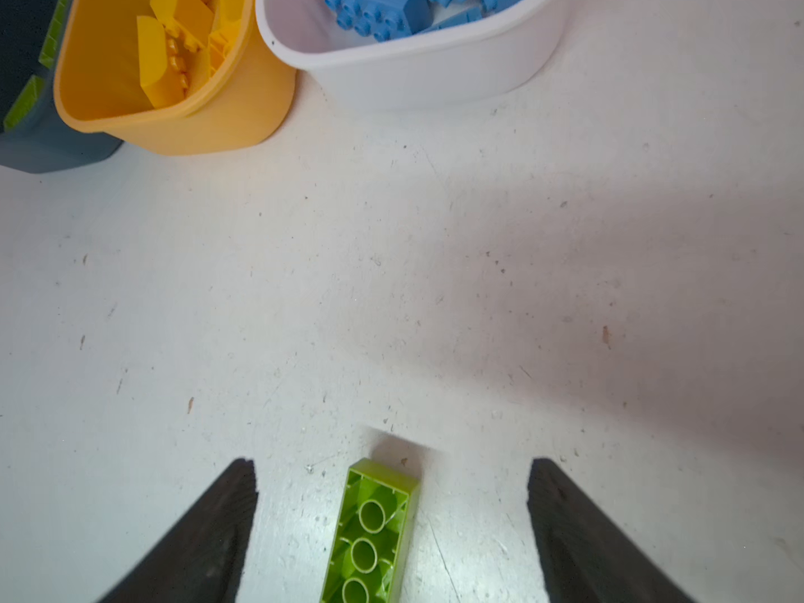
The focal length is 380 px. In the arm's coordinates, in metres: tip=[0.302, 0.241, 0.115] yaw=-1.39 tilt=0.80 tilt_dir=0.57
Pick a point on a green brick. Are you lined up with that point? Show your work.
Green brick: pixel (372, 536)
Spot straight below the gripper: (457, 424)
Error right in the picture ~ -0.038 m
Error up in the picture ~ -0.044 m
Picture right, in the arm's axes = (cos(yaw), sin(yaw)) = (cos(-1.39), sin(-1.39)) = (0.180, -0.984)
Picture up, in the arm's axes = (-sin(yaw), cos(yaw)) = (0.984, 0.180)
Move = error right * picture right + error up * picture up = -0.038 * (0.180, -0.984) + (-0.044) * (0.984, 0.180) = (-0.050, 0.029) m
Goal = tip + move = (0.302, 0.241) + (-0.050, 0.029) = (0.252, 0.270) m
Length of the move = sqrt((-0.050)**2 + 0.029**2) = 0.058 m
Lined up (within 0.02 m)? 0.058 >= 0.02, so no
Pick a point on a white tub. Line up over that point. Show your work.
White tub: pixel (473, 61)
Spot straight below the gripper: (457, 424)
Error right in the picture ~ 0.025 m
Error up in the picture ~ 0.151 m
Picture right, in the arm's axes = (cos(yaw), sin(yaw)) = (cos(-1.39), sin(-1.39)) = (0.180, -0.984)
Picture up, in the arm's axes = (-sin(yaw), cos(yaw)) = (0.984, 0.180)
Move = error right * picture right + error up * picture up = 0.025 * (0.180, -0.984) + 0.151 * (0.984, 0.180) = (0.153, 0.003) m
Goal = tip + move = (0.302, 0.241) + (0.153, 0.003) = (0.455, 0.244) m
Length of the move = sqrt(0.153**2 + 0.003**2) = 0.153 m
Already lined up (within 0.02 m)? 0.153 >= 0.02, so no
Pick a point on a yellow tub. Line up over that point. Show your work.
Yellow tub: pixel (230, 115)
Spot straight below the gripper: (457, 424)
Error right in the picture ~ -0.118 m
Error up in the picture ~ 0.164 m
Picture right, in the arm's axes = (cos(yaw), sin(yaw)) = (cos(-1.39), sin(-1.39)) = (0.180, -0.984)
Picture up, in the arm's axes = (-sin(yaw), cos(yaw)) = (0.984, 0.180)
Move = error right * picture right + error up * picture up = -0.118 * (0.180, -0.984) + 0.164 * (0.984, 0.180) = (0.140, 0.146) m
Goal = tip + move = (0.302, 0.241) + (0.140, 0.146) = (0.442, 0.387) m
Length of the move = sqrt(0.140**2 + 0.146**2) = 0.202 m
Already lined up (within 0.02 m)? 0.202 >= 0.02, so no
